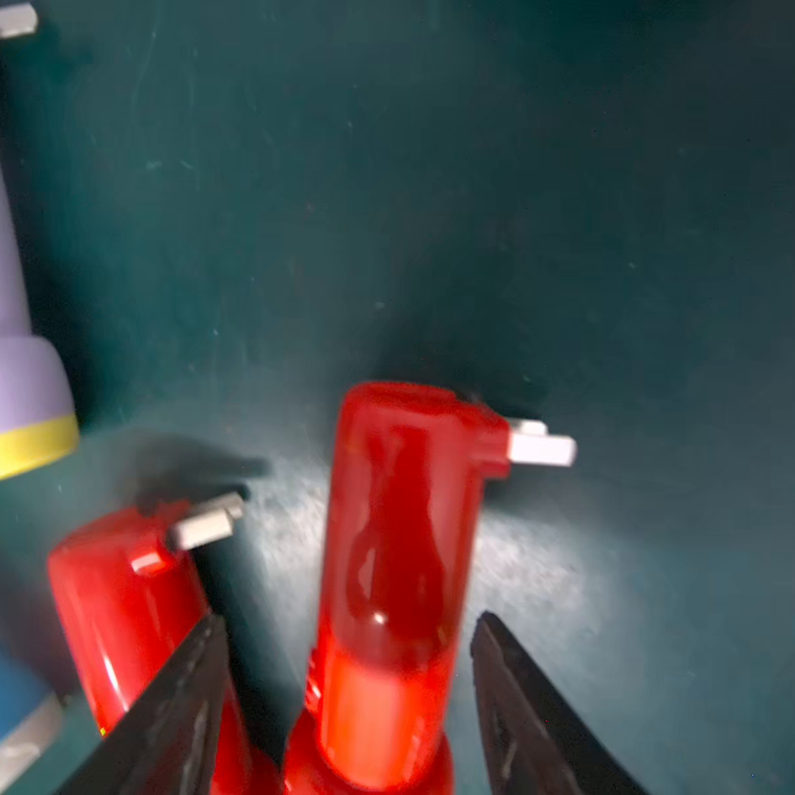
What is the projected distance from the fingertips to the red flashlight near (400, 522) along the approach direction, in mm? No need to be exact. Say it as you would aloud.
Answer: Nine millimetres
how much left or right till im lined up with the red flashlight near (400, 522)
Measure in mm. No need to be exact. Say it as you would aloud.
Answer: Right twelve millimetres
